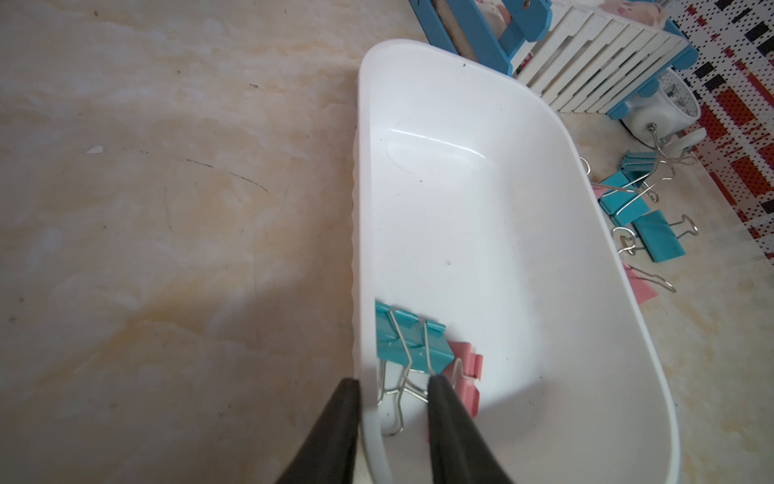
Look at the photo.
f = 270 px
**Question:** Say whether the teal clip at (401, 339) is less than 3 cm from the pincer tips.
(A) Yes
(B) No
**Answer:** (B)

**Question:** How big is the sideways gap from the hand to the pink clip at (467, 370), and which way?
(A) right: 4.5 cm
(B) left: 4.5 cm
**Answer:** (A)

**Question:** camera to the pink clip at (467, 370) distance pls
(A) 15.6 cm
(B) 22.6 cm
(C) 10.8 cm
(D) 7.4 cm
**Answer:** (A)

